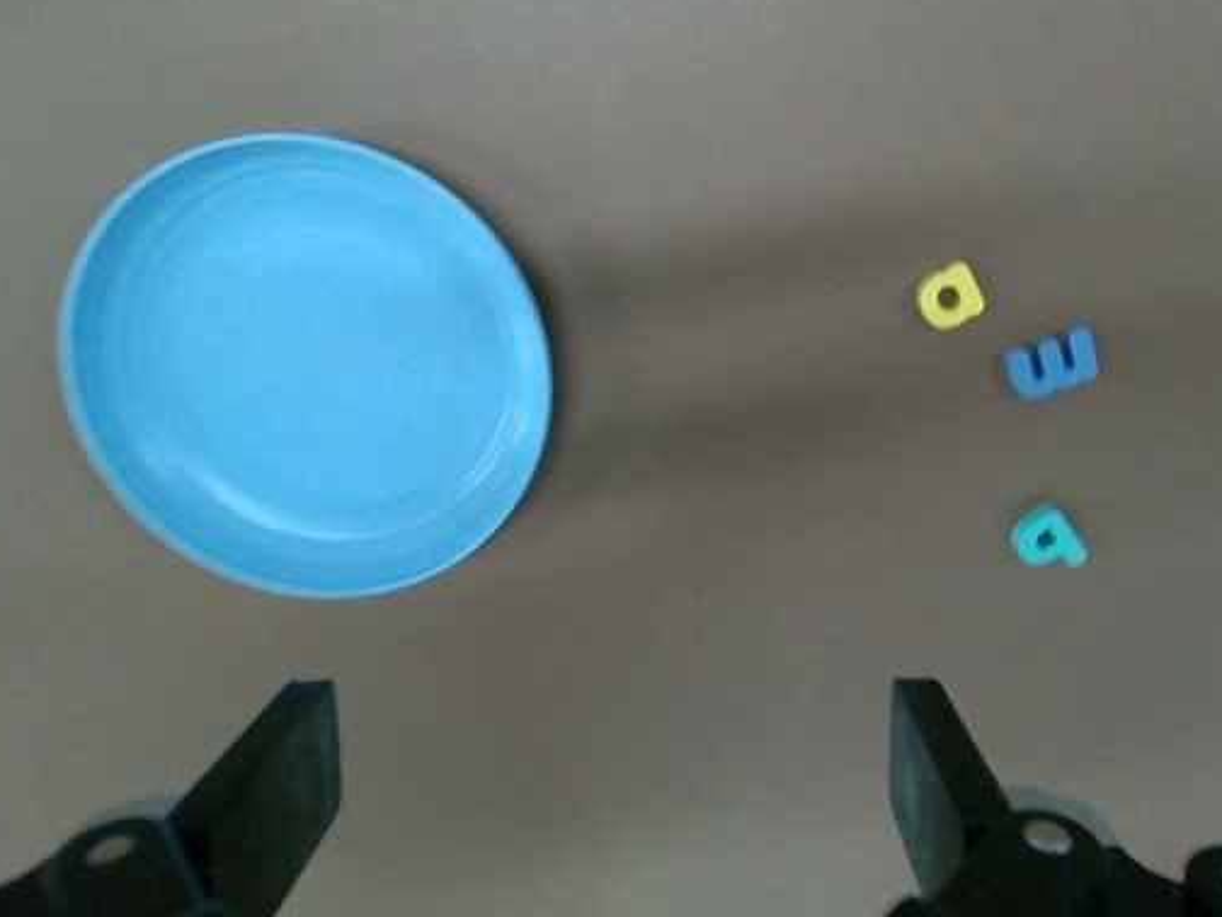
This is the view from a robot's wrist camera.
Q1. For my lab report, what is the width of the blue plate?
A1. 19.6cm

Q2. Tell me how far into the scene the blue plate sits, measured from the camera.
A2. 39.9cm

